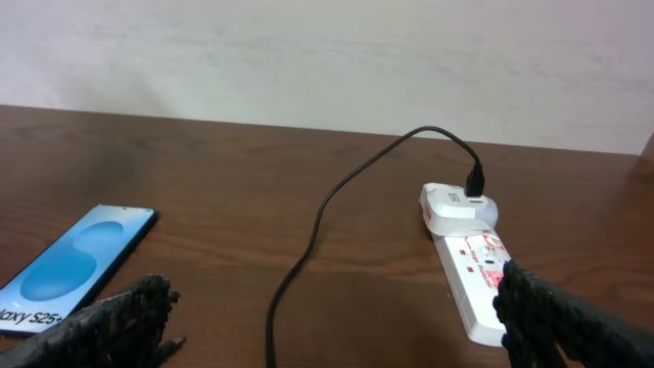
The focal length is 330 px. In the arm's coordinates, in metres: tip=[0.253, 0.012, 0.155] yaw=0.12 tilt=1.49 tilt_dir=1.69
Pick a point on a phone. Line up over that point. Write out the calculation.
Phone: at (55, 286)
Going straight down, the gripper lands: below the picture
Error right in the picture ≈ -0.216 m
Error up in the picture ≈ 0.128 m
Picture right, in the arm's axes = (cos(yaw), sin(yaw)) = (cos(0.12), sin(0.12)) = (0.993, 0.120)
Picture up, in the arm's axes = (-sin(yaw), cos(yaw)) = (-0.120, 0.993)
Move = error right × picture right + error up × picture up = -0.216 × (0.993, 0.120) + 0.128 × (-0.120, 0.993) = (-0.230, 0.101) m
Target = tip + move = (0.253, 0.012) + (-0.230, 0.101) = (0.023, 0.113) m
Length of the move = √((-0.230)² + 0.101²) = 0.251 m
Lined up before moving (within 0.02 m)? 0.251 ≥ 0.02, so no
